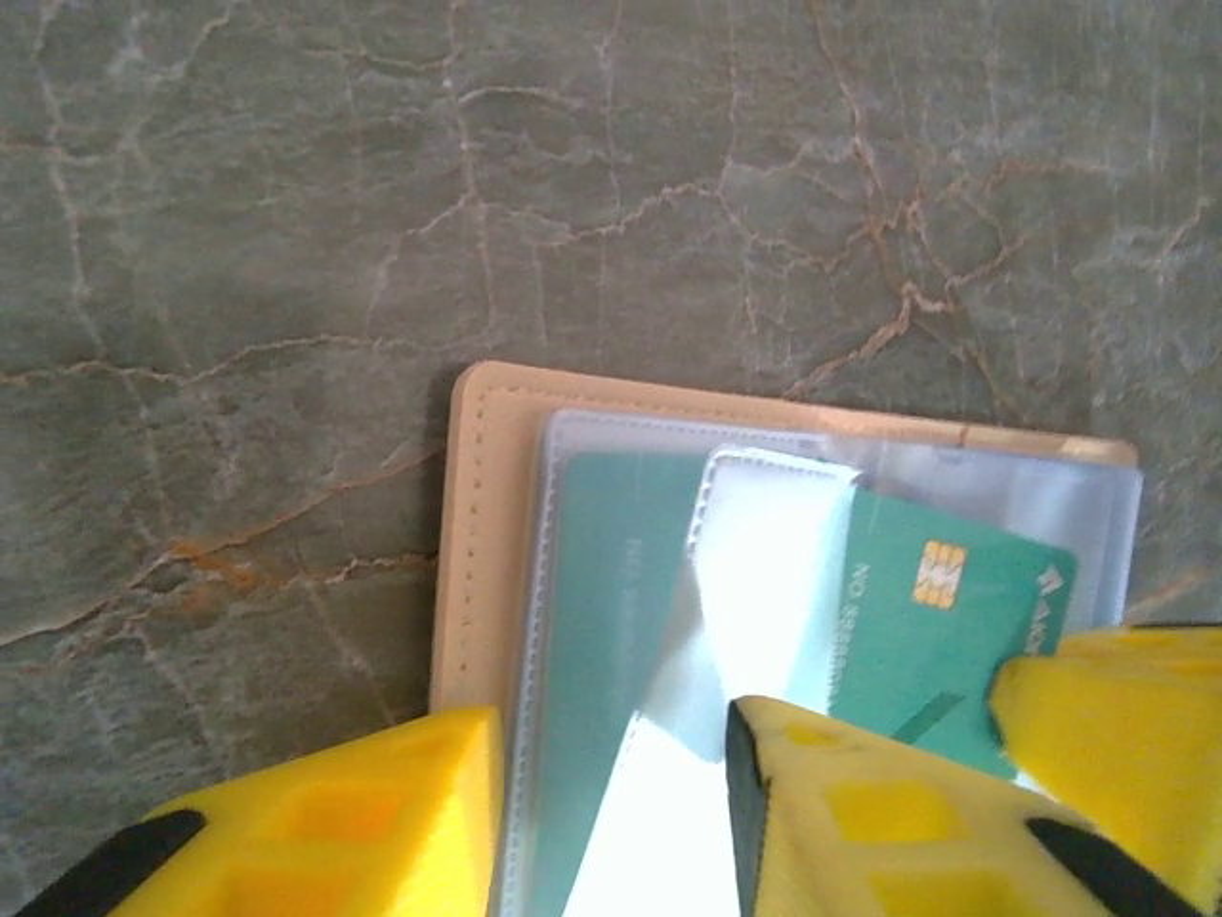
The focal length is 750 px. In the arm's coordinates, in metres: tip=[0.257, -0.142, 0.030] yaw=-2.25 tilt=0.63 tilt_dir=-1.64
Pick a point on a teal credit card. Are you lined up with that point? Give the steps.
Teal credit card: pixel (948, 597)
Going straight down, the gripper lands at: (561, 698)
Error right in the image: about 0.070 m
Error up in the image: about 0.006 m
Image right, in the arm's axes = (cos(yaw), sin(yaw)) = (cos(-2.25), sin(-2.25)) = (-0.628, -0.778)
Image up, in the arm's axes = (-sin(yaw), cos(yaw)) = (0.778, -0.628)
Move = error right * image right + error up * image up = 0.070 * (-0.628, -0.778) + 0.006 * (0.778, -0.628) = (-0.039, -0.058) m
New position = tip + move = (0.257, -0.142) + (-0.039, -0.058) = (0.218, -0.200) m
Distance to move = sqrt((-0.039)^2 + (-0.058)^2) = 0.070 m
Lined up (within 0.02 m)? 0.070 >= 0.02, so no
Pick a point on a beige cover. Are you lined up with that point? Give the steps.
Beige cover: pixel (503, 405)
Going straight down, the gripper lands at: (561, 698)
Error right in the image: about -0.005 m
Error up in the image: about 0.041 m
Image right, in the arm's axes = (cos(yaw), sin(yaw)) = (cos(-2.25), sin(-2.25)) = (-0.628, -0.778)
Image up, in the arm's axes = (-sin(yaw), cos(yaw)) = (0.778, -0.628)
Move = error right * image right + error up * image up = -0.005 * (-0.628, -0.778) + 0.041 * (0.778, -0.628) = (0.035, -0.022) m
New position = tip + move = (0.257, -0.142) + (0.035, -0.022) = (0.292, -0.164) m
Distance to move = sqrt(0.035^2 + (-0.022)^2) = 0.041 m
Lined up (within 0.02 m)? 0.041 >= 0.02, so no
